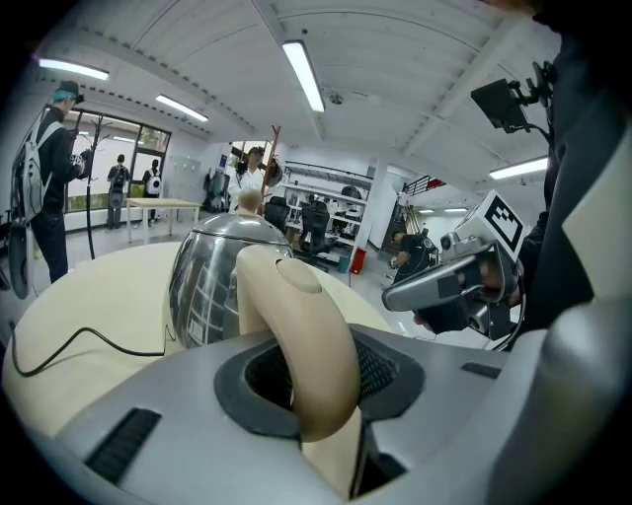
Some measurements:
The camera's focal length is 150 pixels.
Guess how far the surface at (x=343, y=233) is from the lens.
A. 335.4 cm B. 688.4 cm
A
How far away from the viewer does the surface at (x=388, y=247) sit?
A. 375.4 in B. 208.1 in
B
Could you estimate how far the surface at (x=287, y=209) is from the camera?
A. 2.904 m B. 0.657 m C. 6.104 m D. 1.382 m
A
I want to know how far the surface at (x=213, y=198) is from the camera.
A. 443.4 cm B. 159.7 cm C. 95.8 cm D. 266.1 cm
A
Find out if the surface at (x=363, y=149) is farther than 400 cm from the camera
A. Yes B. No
B
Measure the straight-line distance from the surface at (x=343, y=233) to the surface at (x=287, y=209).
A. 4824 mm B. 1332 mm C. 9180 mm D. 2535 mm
B
